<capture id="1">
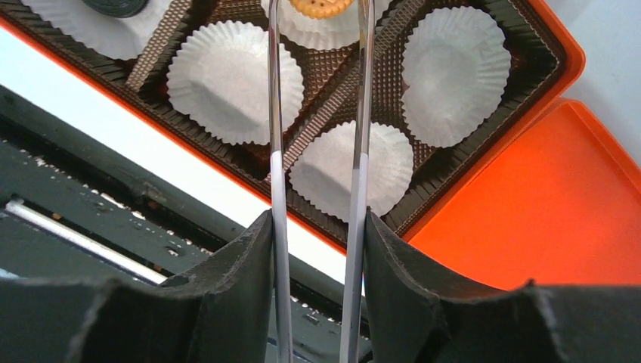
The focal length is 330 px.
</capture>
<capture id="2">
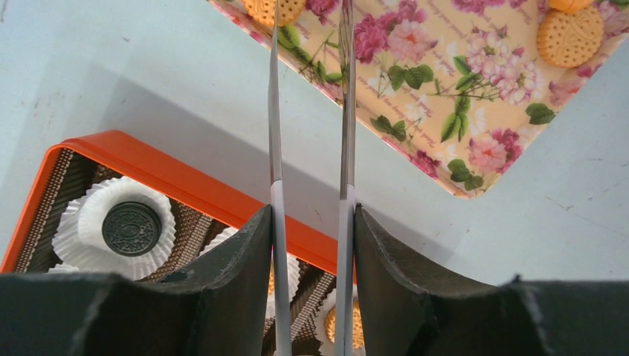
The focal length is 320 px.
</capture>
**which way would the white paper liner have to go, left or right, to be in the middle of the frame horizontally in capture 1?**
left

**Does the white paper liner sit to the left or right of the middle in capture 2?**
left

